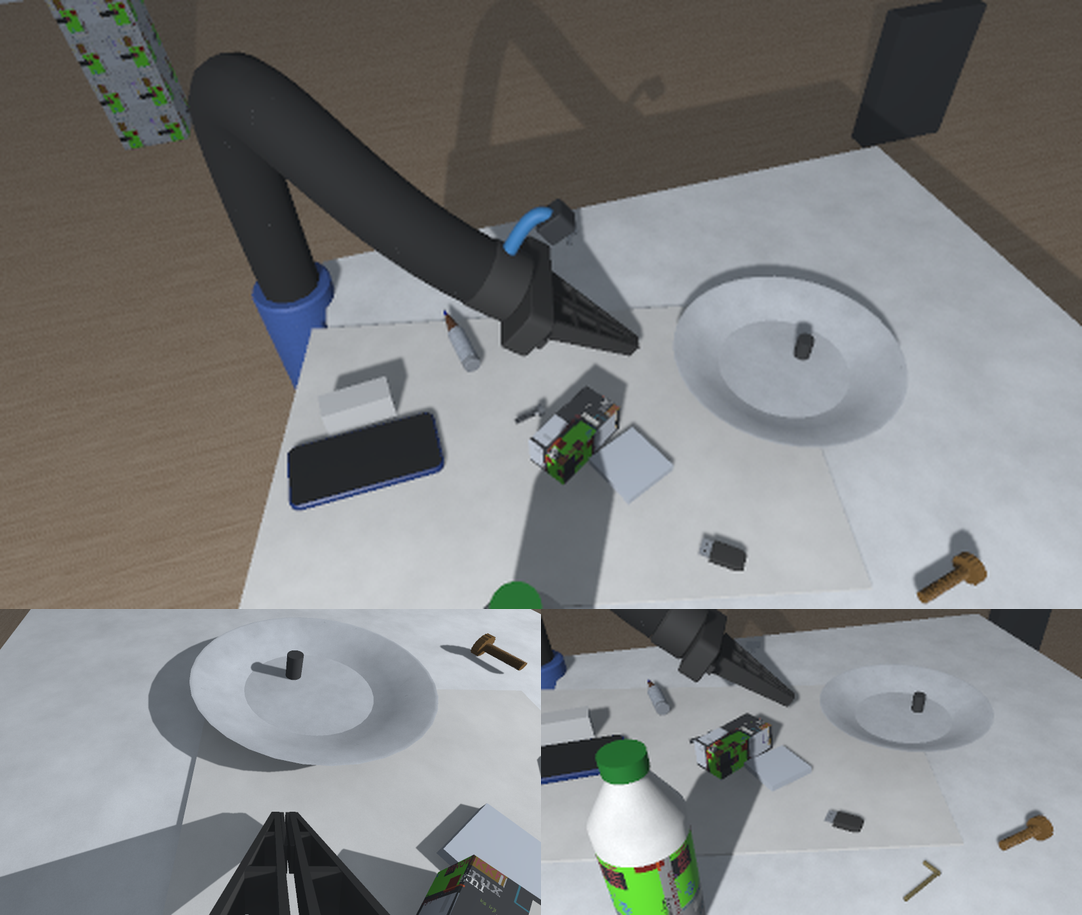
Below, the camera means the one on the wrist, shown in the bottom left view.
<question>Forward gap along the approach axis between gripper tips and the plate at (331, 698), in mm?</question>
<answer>112 mm</answer>
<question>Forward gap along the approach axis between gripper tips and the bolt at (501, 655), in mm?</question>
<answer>170 mm</answer>
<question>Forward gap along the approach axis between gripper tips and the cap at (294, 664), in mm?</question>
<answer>123 mm</answer>
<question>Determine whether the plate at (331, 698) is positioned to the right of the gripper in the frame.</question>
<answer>Yes</answer>
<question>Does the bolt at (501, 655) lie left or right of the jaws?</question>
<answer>Right</answer>
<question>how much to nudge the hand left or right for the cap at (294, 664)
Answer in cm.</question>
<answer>Right by 1.6 cm</answer>
